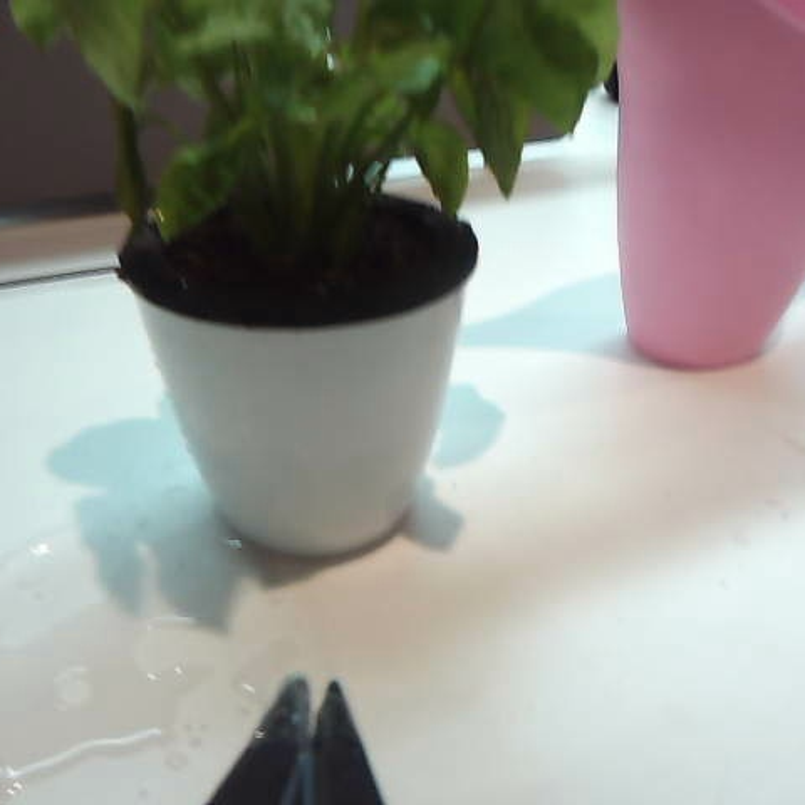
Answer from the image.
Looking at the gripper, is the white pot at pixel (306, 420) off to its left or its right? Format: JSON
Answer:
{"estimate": "left"}
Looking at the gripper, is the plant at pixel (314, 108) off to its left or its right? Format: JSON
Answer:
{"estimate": "left"}
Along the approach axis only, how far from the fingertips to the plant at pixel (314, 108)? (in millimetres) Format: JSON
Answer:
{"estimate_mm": 145}
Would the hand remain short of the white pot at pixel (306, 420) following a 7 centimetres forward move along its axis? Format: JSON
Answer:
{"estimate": true}
